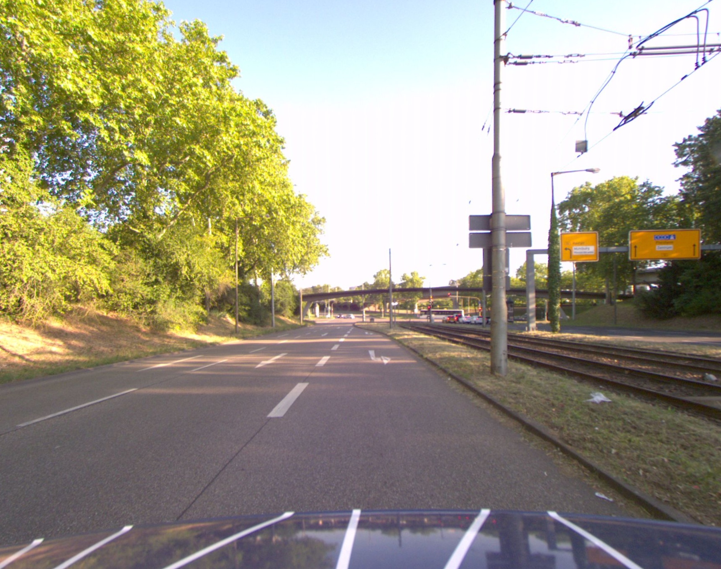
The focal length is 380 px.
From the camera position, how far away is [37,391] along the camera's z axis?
945 centimetres

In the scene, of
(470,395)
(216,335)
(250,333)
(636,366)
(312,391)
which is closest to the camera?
(470,395)

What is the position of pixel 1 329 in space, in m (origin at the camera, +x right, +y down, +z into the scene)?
(-14.07, 1.79, 14.66)

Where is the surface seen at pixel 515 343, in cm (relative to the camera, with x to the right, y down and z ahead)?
(796, 309, 1949)

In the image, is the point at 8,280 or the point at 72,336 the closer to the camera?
the point at 8,280

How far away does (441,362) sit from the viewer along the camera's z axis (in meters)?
11.1

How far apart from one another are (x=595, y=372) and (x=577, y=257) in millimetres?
18557

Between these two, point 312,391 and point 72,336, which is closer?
point 312,391

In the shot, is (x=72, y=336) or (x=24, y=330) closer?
(x=24, y=330)

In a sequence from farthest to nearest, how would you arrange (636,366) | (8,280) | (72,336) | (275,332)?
1. (275,332)
2. (72,336)
3. (8,280)
4. (636,366)

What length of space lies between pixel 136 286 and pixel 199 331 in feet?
19.8

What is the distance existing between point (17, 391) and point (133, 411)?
5304mm

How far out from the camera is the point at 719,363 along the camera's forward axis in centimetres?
1118

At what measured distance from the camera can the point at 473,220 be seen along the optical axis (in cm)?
845

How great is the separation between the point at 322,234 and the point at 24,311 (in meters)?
57.7

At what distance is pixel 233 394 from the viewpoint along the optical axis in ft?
27.3

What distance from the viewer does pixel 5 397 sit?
8.64 metres

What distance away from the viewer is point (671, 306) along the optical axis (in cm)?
4073

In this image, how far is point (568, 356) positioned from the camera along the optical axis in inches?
537

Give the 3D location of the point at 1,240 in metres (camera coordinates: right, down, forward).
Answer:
(-13.54, -1.61, 14.43)

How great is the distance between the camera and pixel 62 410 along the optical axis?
712 cm

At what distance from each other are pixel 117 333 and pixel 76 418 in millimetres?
15780

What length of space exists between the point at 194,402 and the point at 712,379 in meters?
11.7
